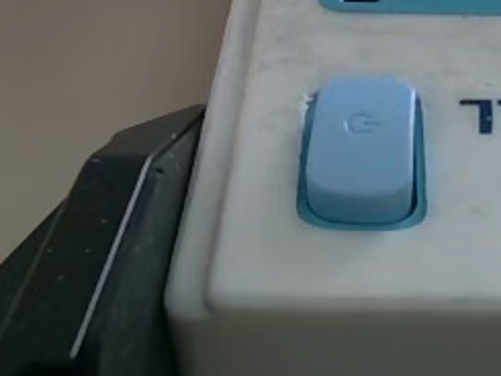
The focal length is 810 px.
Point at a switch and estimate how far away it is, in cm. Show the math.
Pixel: (360, 154)
Opposite edges: (308, 148), (416, 152)
Span in pixels = √((416 − 308)² + (152 − 148)²) = 108 px
True span ≈ 1.1 cm
Depth = focal length × true span / span in pixels = 810 × 1.1 / 108 = 8.3 cm
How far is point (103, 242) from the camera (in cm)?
6.8
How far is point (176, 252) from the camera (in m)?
0.078
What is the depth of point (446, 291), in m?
0.073
